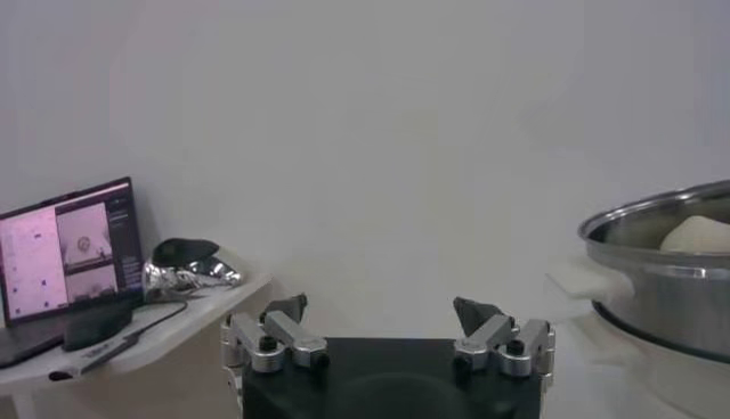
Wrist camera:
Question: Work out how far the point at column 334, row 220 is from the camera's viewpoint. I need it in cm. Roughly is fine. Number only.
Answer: 71

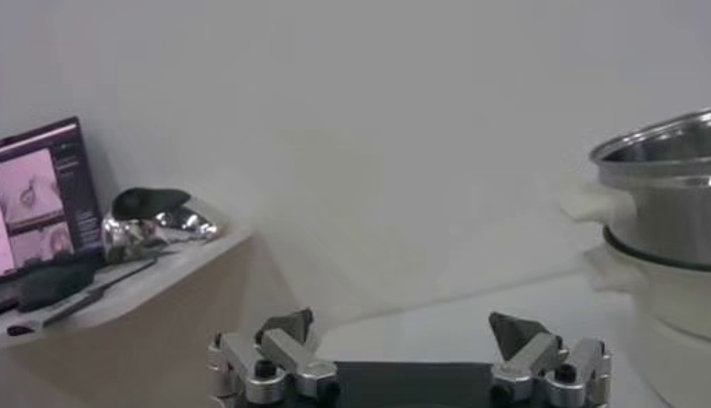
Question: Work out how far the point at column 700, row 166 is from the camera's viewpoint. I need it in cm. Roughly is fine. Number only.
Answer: 26

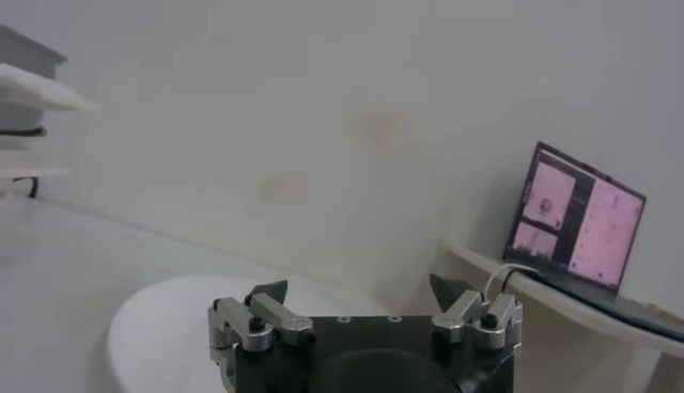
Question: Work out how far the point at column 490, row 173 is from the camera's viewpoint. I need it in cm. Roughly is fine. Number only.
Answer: 77

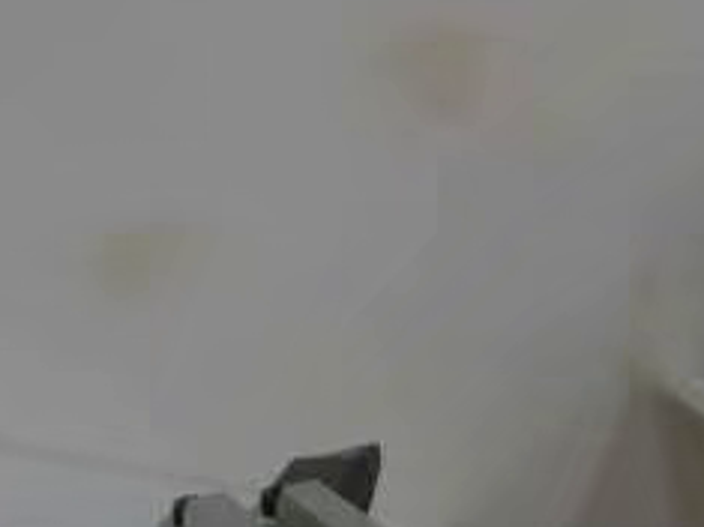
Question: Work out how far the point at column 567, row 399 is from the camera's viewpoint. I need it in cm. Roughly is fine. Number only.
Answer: 75

